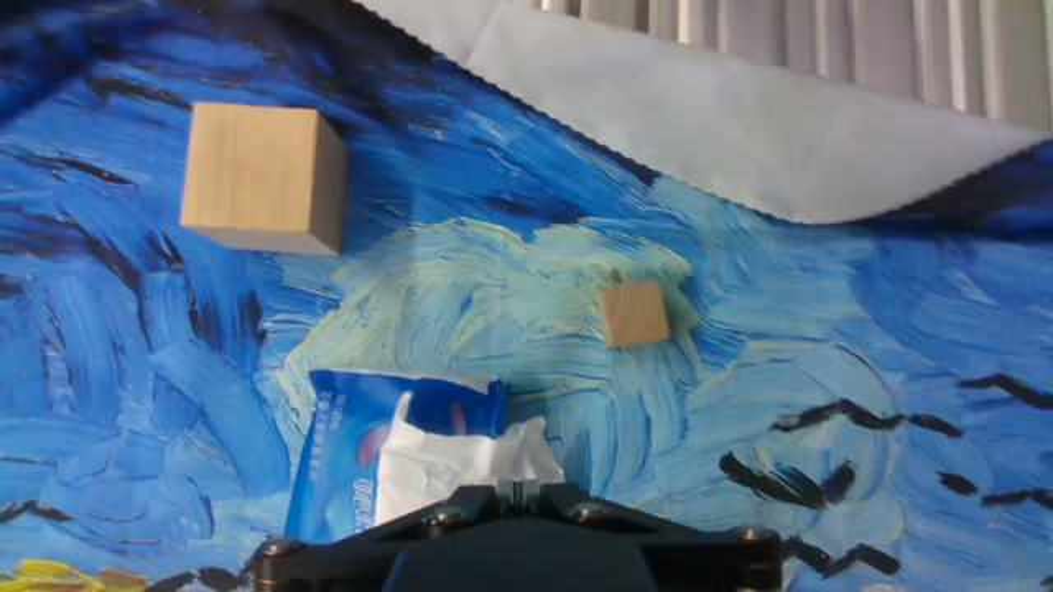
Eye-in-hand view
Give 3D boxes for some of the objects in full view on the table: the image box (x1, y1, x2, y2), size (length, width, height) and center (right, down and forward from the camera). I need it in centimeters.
blue tissue packet: [285, 370, 507, 544], [9.2, 7.6, 5.0], [-5.9, 7.6, 35.7] cm
small wooden cube: [181, 104, 347, 255], [6.4, 6.3, 5.4], [-12.5, -5.4, 37.0] cm

